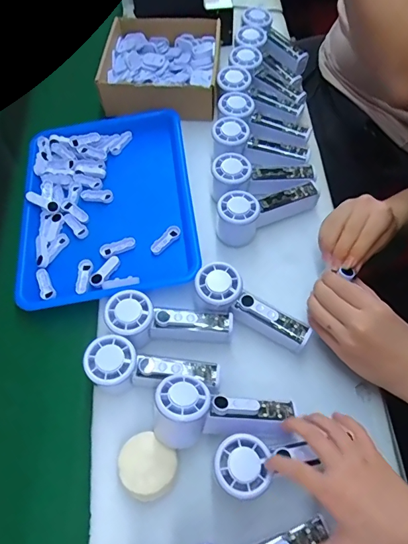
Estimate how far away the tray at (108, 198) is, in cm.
62.9
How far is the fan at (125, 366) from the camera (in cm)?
47.8
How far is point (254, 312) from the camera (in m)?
0.491
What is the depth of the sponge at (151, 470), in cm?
44.8
